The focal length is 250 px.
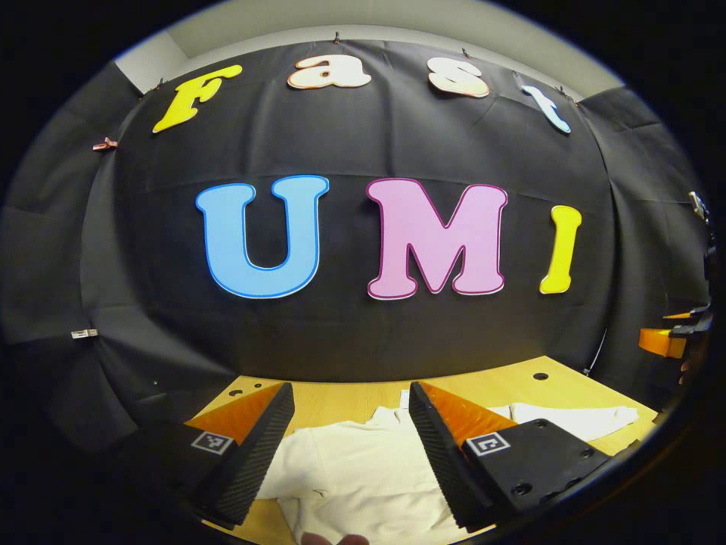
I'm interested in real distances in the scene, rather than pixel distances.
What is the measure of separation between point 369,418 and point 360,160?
0.72 m

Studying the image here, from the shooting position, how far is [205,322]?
1.917 feet

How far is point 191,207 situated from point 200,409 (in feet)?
2.49

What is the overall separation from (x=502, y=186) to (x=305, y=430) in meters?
0.85

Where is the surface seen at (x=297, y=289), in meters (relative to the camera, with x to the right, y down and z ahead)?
(-0.158, 0.046, 0.570)

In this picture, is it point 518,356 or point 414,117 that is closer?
point 414,117

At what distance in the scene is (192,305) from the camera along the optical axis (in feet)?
1.85

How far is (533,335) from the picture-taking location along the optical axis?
0.64 m

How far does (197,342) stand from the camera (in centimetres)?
60.9

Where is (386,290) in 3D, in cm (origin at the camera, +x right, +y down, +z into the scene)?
(5.8, 4.8, 58.0)

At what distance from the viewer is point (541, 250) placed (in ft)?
1.91

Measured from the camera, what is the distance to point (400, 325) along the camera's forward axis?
61.3 cm

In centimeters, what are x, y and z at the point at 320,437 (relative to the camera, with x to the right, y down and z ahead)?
(-8.8, 40.6, 40.4)

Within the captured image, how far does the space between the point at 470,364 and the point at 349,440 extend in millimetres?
460

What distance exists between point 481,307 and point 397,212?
368 mm

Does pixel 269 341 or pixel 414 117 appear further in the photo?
pixel 269 341

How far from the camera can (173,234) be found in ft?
1.70

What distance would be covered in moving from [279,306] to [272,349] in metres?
0.16

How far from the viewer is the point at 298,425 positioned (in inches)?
18.35

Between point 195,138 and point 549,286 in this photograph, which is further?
point 549,286

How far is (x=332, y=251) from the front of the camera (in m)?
0.56
